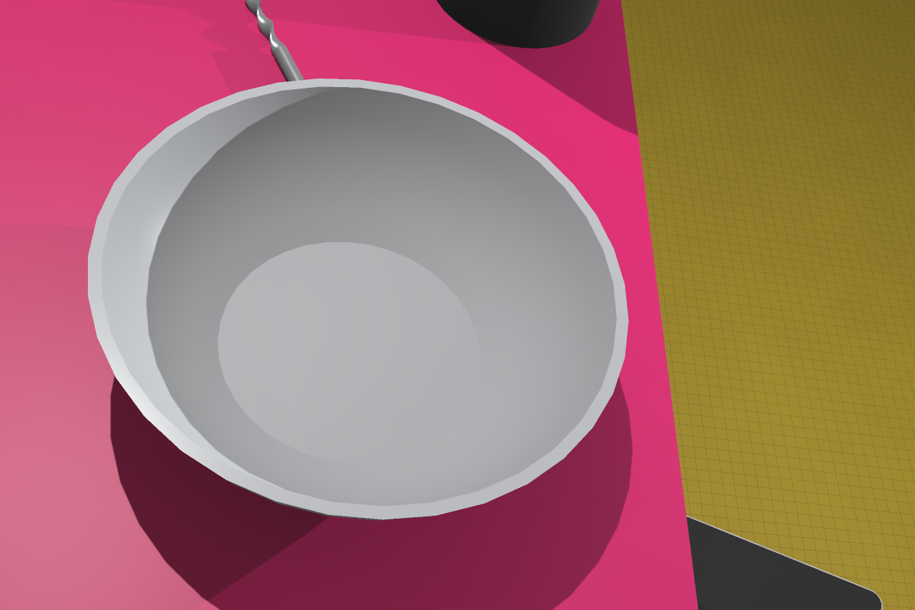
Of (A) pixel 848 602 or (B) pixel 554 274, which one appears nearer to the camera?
(B) pixel 554 274

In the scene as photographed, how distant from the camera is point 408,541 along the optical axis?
27.8cm

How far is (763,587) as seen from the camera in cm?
72.9

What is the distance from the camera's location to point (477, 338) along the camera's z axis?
311 mm

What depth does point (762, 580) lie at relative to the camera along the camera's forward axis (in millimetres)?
732

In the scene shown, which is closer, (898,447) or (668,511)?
(668,511)

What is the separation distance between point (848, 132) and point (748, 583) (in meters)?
0.462

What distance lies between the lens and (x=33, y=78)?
338 mm

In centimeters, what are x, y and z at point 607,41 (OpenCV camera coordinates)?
(5.2, -9.1, 40.0)

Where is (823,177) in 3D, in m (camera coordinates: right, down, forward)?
(0.307, -0.107, 0.974)

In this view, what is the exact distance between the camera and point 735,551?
0.740m

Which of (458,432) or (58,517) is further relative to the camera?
(458,432)

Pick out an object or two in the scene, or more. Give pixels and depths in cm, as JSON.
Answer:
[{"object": "bowl", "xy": [357, 298], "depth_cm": 31.1}]

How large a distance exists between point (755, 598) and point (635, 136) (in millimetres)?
440

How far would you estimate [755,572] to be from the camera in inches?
28.90

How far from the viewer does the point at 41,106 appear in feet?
1.090

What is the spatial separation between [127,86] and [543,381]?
0.155 m

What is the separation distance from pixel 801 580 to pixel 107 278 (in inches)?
23.19
